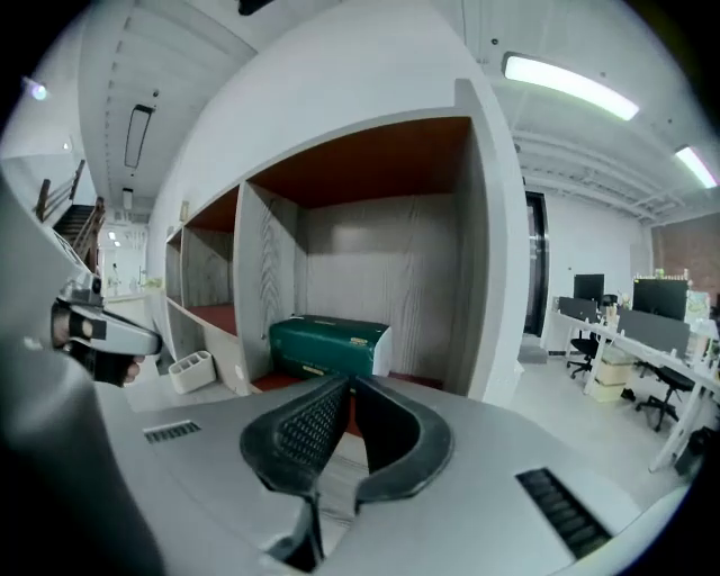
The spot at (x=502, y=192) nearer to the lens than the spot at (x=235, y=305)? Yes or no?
yes
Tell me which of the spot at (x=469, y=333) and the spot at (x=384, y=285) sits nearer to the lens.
the spot at (x=469, y=333)
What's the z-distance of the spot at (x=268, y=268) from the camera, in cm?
22.1 centimeters
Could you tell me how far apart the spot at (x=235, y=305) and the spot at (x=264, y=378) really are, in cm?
11.1 centimeters
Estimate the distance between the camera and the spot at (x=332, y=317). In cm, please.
27.0 centimeters
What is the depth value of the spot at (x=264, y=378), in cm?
20.6 centimeters
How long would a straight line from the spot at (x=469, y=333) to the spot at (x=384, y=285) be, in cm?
13.7 centimeters
